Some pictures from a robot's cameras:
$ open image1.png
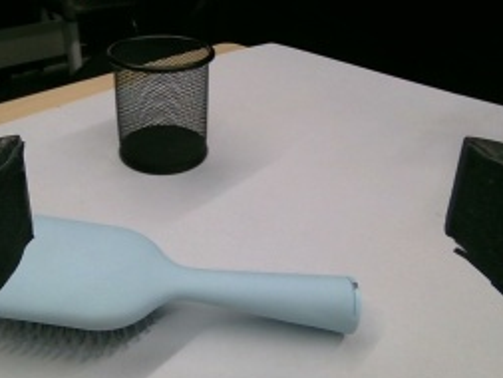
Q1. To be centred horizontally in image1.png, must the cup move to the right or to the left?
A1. right

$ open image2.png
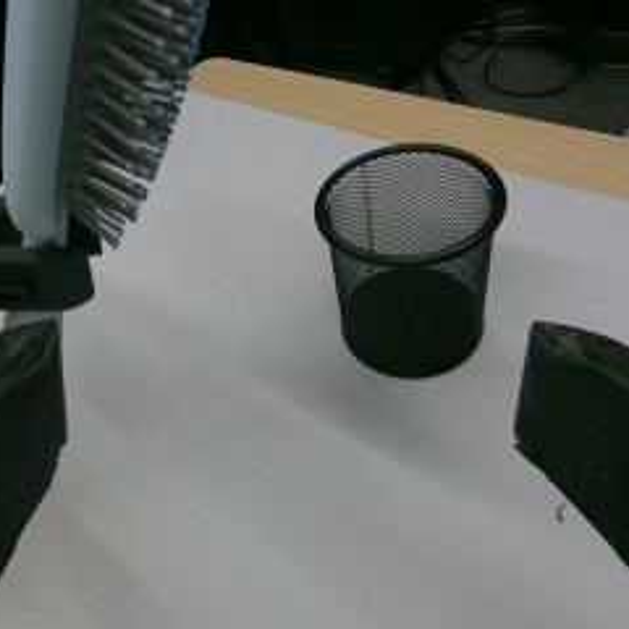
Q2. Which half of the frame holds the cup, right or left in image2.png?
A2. right

